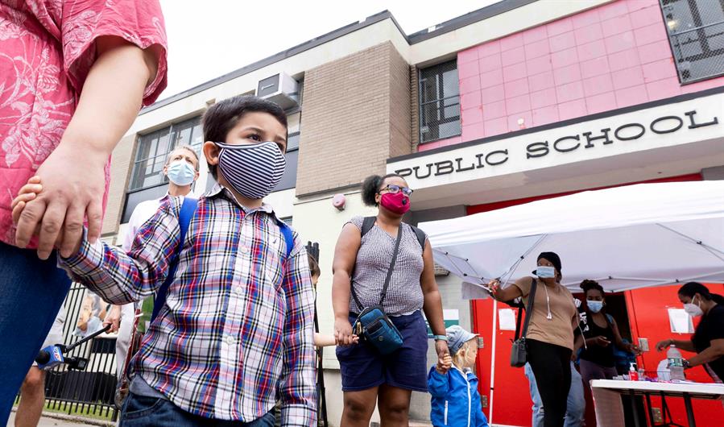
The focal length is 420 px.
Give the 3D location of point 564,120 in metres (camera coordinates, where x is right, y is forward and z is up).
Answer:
(3.47, 7.21, 1.59)

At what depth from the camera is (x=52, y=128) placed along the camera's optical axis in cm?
94

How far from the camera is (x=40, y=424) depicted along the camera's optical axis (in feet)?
20.3

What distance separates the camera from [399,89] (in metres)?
9.21

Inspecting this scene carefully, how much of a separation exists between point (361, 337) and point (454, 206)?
6106 mm

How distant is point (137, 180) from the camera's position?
13312mm

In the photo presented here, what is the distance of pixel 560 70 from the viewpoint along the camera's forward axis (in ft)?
26.5

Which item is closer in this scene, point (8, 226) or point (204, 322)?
point (8, 226)

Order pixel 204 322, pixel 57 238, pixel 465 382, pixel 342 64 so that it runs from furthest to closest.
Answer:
pixel 342 64 > pixel 465 382 > pixel 204 322 > pixel 57 238

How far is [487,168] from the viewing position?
23.9ft

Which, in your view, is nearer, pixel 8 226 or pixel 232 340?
pixel 8 226

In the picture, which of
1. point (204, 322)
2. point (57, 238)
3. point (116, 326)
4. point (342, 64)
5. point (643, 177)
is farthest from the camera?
point (342, 64)

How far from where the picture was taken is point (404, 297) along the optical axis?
9.36 feet

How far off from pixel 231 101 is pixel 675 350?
19.1 feet

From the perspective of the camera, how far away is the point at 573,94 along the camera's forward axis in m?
7.81

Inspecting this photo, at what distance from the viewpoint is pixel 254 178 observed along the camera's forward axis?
4.99 feet

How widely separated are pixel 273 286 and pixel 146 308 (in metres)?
1.26

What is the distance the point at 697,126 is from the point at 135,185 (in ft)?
45.7

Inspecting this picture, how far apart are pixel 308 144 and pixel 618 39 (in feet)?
21.0

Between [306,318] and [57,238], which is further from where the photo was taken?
[306,318]

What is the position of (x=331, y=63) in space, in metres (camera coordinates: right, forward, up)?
(-0.73, 10.09, 3.60)

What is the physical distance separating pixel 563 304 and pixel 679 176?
14.9 ft

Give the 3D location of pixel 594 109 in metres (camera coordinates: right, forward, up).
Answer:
(4.18, 7.57, 1.87)
